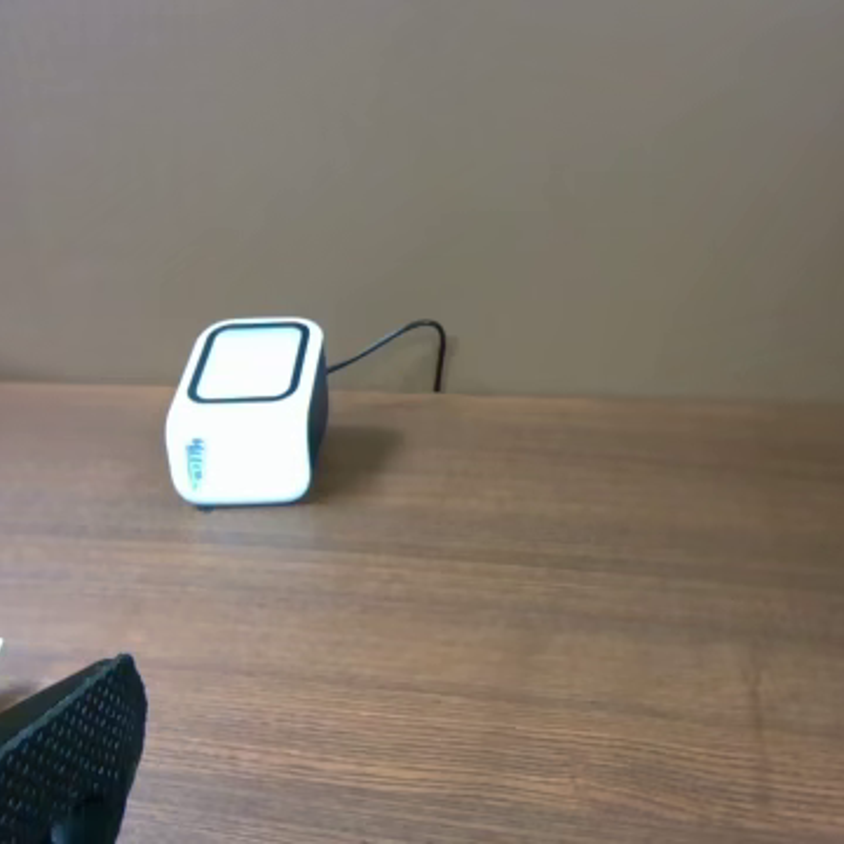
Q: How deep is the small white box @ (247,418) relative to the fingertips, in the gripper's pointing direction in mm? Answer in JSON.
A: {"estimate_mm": 356}
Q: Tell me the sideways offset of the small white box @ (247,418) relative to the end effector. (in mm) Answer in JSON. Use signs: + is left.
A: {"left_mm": 164}
